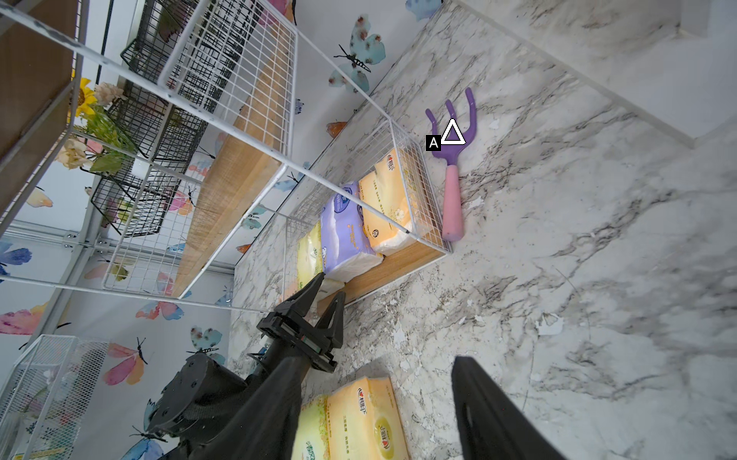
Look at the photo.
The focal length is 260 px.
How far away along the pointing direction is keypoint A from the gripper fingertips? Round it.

36 centimeters

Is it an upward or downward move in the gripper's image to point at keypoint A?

Up

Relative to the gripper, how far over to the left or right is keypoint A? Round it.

12 centimeters right

